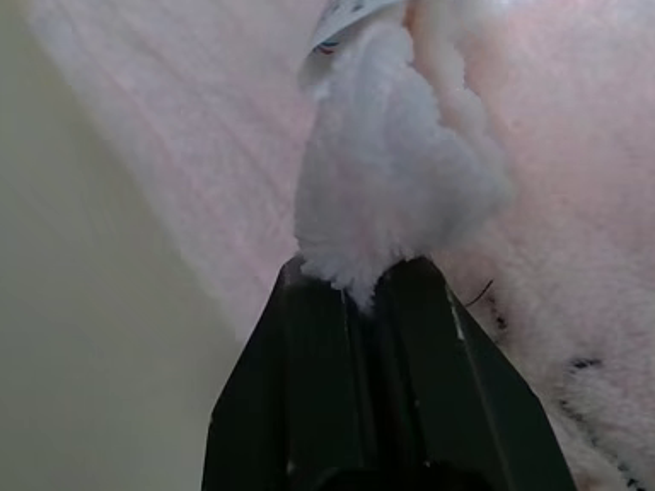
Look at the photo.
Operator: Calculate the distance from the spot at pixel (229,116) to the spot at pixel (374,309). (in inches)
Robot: 3.9 in.
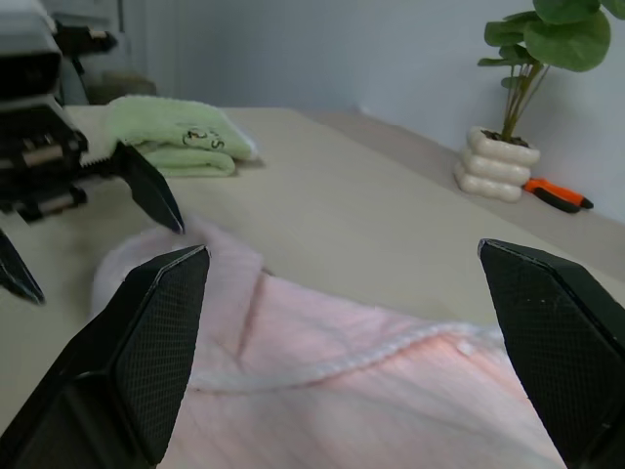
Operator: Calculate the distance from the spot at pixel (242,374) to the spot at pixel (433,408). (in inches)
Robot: 4.2 in.
